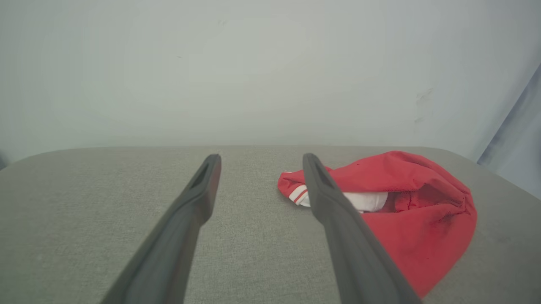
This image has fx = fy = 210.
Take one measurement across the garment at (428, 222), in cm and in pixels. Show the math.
True span ≈ 16.1 cm
Opposite edges: (379, 155), (456, 260)
Span in pixels = √((456 - 379)² + (260 - 155)²) = 130 px
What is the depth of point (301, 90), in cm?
63.8
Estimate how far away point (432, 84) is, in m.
0.72
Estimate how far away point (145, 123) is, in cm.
59.3
